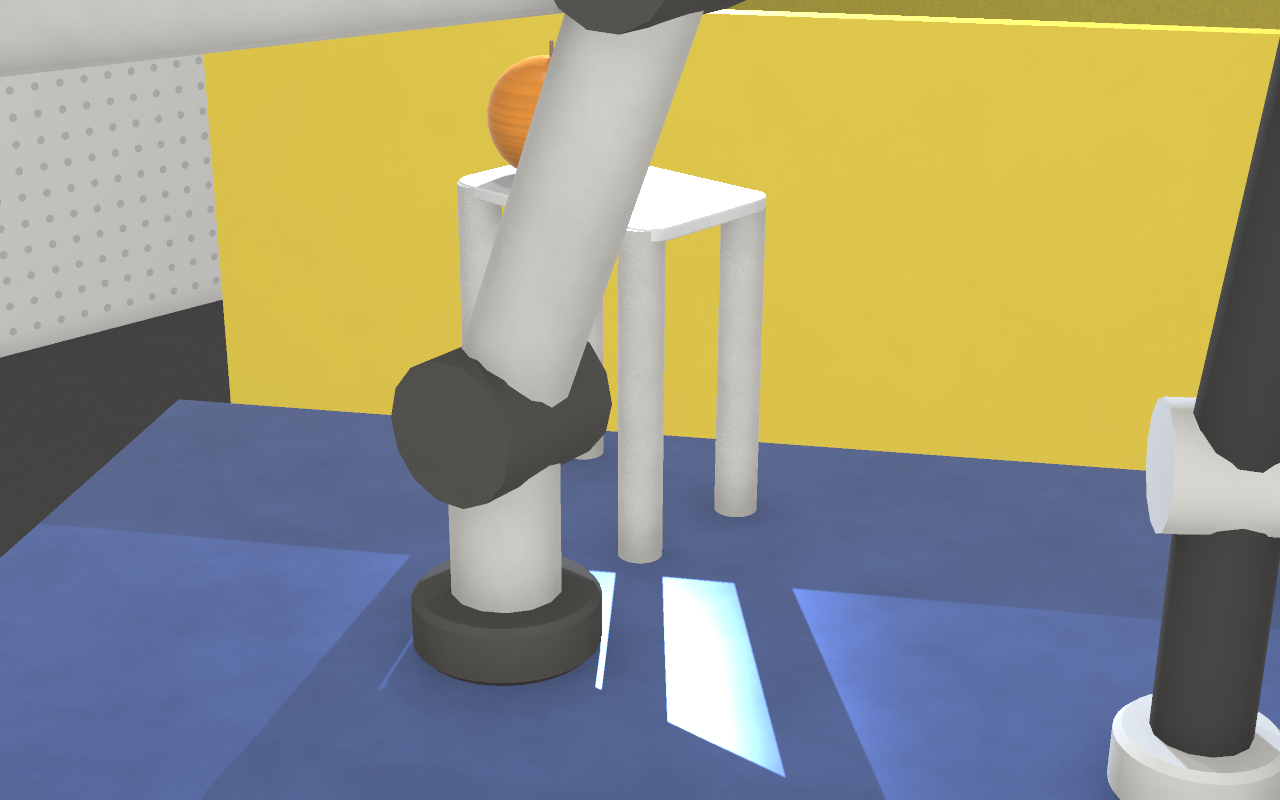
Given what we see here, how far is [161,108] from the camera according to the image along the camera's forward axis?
386.2cm

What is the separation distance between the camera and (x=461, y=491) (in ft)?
3.243

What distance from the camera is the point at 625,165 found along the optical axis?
90.2 centimetres

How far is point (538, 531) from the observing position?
101.5 centimetres

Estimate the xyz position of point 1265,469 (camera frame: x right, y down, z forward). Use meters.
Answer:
(0.278, 0.031, 0.832)

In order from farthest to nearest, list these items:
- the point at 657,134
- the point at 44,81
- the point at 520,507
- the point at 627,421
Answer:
the point at 44,81
the point at 627,421
the point at 520,507
the point at 657,134

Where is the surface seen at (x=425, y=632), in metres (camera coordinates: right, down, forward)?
(-0.118, 0.128, 1.028)

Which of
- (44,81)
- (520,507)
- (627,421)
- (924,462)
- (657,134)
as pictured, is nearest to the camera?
(657,134)

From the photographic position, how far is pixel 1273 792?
0.891m

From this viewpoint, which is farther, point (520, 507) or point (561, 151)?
point (520, 507)

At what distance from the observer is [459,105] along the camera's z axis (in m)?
1.424

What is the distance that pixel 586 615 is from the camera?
1030 millimetres

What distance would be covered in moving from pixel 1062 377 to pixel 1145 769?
563 millimetres

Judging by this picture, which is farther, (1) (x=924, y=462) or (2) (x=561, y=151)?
(1) (x=924, y=462)

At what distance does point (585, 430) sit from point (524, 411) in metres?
0.056

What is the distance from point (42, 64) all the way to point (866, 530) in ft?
1.898

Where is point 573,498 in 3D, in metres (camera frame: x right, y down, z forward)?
(-0.044, 0.066, 1.251)

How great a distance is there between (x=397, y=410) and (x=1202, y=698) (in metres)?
0.433

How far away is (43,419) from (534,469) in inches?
104.76

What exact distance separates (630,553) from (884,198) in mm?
386

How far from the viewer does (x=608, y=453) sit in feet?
4.342

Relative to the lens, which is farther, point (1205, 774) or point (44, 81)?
point (44, 81)

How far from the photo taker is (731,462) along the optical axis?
1212 millimetres
